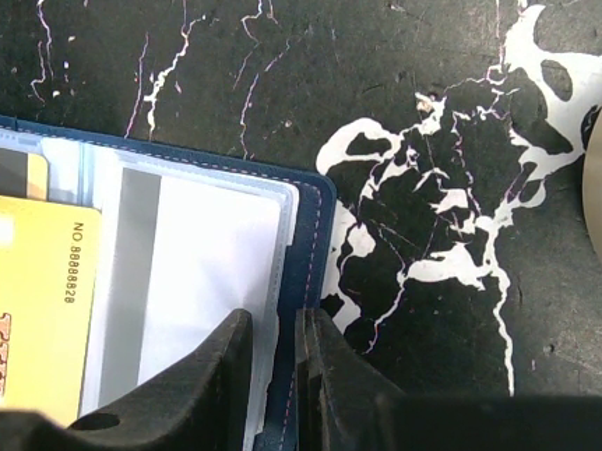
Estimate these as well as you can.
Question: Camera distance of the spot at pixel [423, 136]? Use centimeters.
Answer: 13.5cm

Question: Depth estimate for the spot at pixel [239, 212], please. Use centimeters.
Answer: 14.9cm

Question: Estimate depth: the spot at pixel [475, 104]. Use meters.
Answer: 0.130m

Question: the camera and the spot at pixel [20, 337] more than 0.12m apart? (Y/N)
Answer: Y

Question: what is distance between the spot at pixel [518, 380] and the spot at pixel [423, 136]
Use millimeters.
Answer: 67mm

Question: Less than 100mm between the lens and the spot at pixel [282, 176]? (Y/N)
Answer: N

